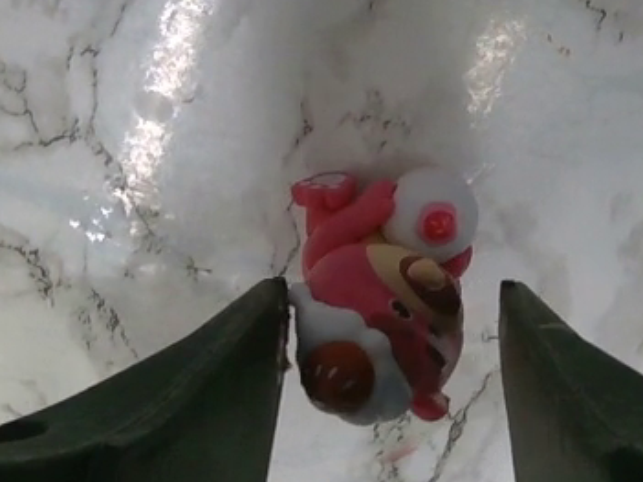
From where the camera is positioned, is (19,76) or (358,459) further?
(358,459)

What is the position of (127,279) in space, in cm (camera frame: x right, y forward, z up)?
(-4.9, 19.4, -1.0)

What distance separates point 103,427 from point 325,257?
0.07 m

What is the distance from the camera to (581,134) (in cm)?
17.0

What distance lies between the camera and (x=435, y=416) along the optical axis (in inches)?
5.97

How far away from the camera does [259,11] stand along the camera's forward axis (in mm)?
159

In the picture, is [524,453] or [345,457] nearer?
[524,453]

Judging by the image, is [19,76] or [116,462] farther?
[19,76]

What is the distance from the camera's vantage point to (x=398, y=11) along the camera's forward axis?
0.16 metres

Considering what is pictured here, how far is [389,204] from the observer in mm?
158

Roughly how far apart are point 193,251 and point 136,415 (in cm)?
10.7

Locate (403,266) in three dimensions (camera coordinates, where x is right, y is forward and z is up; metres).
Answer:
(0.017, 0.143, -0.005)

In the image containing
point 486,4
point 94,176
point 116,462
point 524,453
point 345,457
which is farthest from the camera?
point 345,457

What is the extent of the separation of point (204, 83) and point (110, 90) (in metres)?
0.02

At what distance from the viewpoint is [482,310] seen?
196mm

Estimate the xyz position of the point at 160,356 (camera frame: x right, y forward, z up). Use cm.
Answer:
(-2.2, 10.6, -1.6)

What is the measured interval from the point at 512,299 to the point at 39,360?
0.449ft

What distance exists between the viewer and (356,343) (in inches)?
5.32

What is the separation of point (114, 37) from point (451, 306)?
9.4 centimetres

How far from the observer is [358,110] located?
0.17 meters

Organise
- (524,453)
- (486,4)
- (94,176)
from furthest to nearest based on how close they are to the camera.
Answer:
(94,176)
(486,4)
(524,453)

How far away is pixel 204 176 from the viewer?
179mm

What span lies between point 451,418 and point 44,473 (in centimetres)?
17.3
